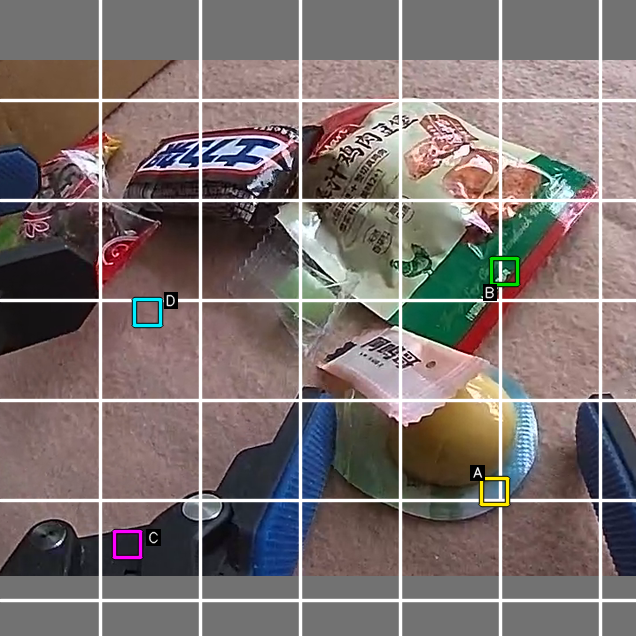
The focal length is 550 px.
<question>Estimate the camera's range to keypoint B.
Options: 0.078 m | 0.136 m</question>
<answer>0.136 m</answer>
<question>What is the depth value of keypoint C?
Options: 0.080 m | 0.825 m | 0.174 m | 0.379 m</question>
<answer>0.080 m</answer>
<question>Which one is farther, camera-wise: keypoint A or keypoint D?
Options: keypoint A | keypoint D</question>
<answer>keypoint D</answer>
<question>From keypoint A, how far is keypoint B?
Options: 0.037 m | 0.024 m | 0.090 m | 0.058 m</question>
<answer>0.058 m</answer>
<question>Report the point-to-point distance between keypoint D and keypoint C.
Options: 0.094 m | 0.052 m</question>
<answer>0.094 m</answer>
